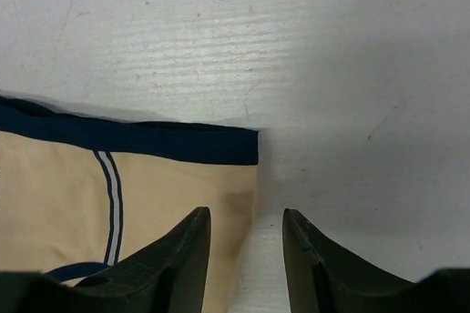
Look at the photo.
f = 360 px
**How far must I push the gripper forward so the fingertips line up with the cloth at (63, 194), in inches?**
1.3

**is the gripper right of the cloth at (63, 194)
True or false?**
true

